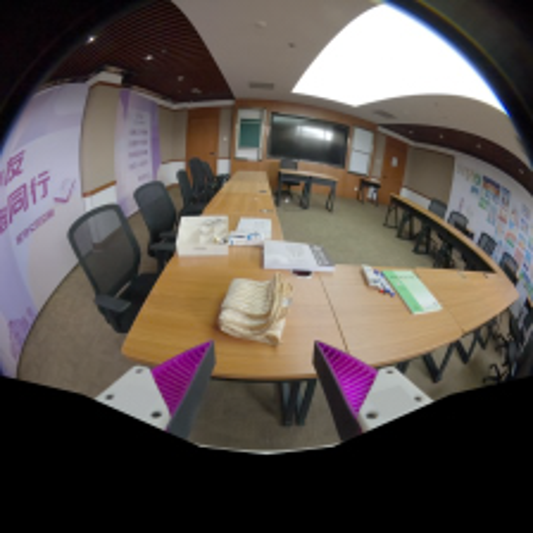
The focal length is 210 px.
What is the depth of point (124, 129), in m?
2.229
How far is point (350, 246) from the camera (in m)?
2.910
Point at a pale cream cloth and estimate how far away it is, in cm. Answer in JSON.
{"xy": [253, 310], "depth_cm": 51.9}
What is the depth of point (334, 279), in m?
0.763
